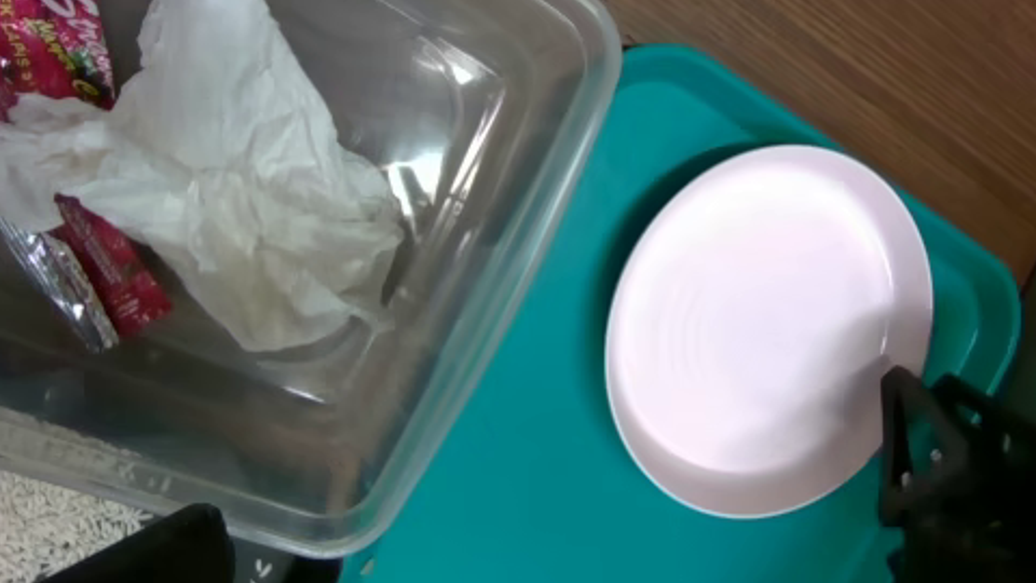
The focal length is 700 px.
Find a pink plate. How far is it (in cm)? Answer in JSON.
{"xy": [771, 305], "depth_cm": 35.7}
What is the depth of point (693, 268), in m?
0.336
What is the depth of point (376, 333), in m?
0.298
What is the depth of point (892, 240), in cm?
35.8
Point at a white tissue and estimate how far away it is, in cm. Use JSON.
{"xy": [214, 167], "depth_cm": 24.1}
